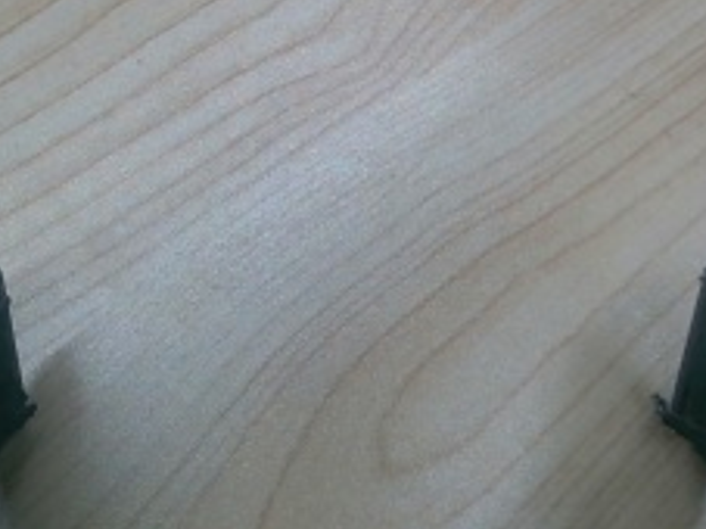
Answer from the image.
Input: From where the camera sits, does pixel (107, 458) lie nearer than pixel (399, 129)? Answer yes or no.
Output: Yes
Input: From where the camera sits, does pixel (244, 465) lie nearer than pixel (614, 157)? Answer yes or no.
Output: Yes
Input: From where the camera sits, does pixel (511, 356) lie nearer than pixel (390, 57)? Answer yes or no.
Output: Yes
Input: For this image, determine the depth of pixel (548, 10). Give it in inches.
Output: 5.1 in
Input: Find the distance between pixel (107, 458) and pixel (244, 465). Give it in inches.
Output: 0.7 in
Input: Using depth, how far is pixel (390, 57) from pixel (614, 157), in inches?
Output: 1.6 in
Input: How far is it from pixel (548, 10) over to pixel (399, 129), in inches?
Output: 1.5 in
